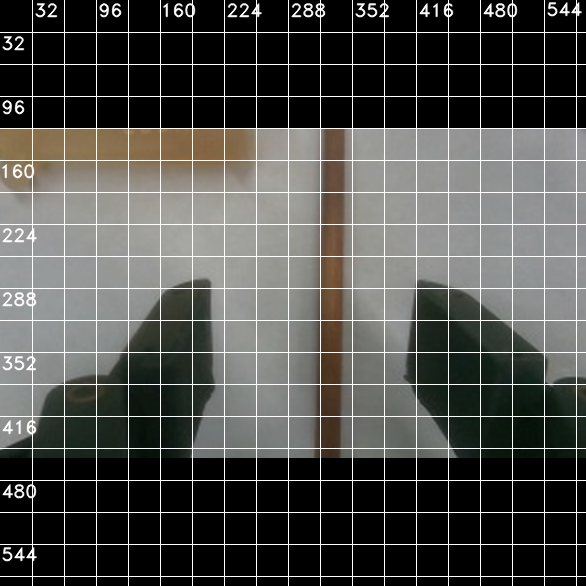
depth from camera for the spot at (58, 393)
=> 65 mm
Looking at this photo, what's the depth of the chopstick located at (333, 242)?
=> 132 mm
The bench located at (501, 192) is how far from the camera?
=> 135 mm
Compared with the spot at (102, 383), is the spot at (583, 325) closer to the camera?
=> No
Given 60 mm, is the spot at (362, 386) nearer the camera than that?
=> No
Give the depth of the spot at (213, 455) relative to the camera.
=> 132 mm
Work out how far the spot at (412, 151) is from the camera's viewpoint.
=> 137 mm
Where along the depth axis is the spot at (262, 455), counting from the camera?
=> 132 mm
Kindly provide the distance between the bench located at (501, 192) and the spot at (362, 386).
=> 72 mm
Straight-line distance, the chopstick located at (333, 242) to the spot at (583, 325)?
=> 76 mm
